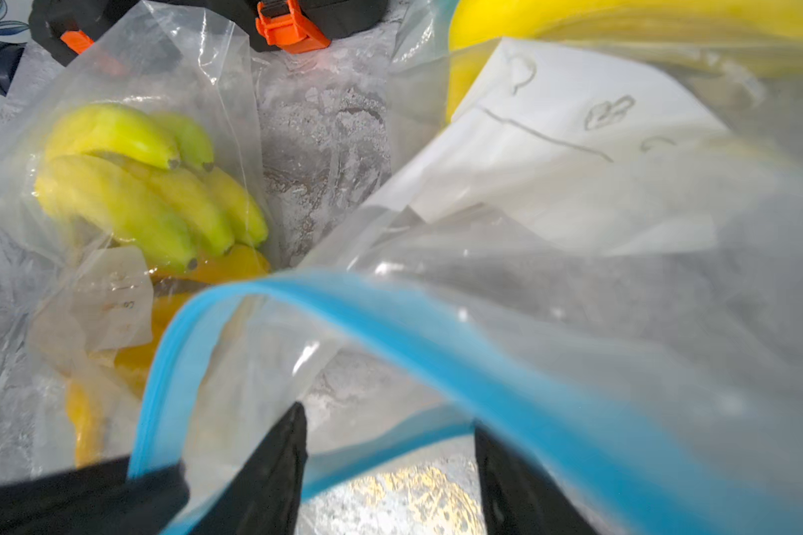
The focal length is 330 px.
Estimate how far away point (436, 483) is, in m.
0.173
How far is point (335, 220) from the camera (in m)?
0.236
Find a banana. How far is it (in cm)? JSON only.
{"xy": [99, 128], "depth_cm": 21.1}
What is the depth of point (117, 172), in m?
0.205
